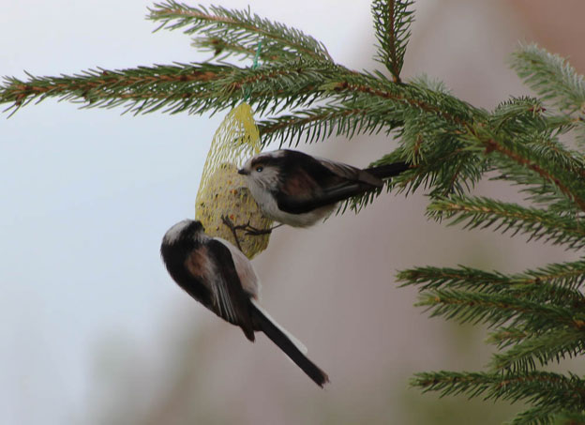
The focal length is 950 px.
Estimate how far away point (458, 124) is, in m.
0.588
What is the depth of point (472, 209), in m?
0.532
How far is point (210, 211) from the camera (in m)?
0.664
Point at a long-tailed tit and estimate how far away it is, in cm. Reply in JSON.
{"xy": [307, 185], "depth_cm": 62.4}
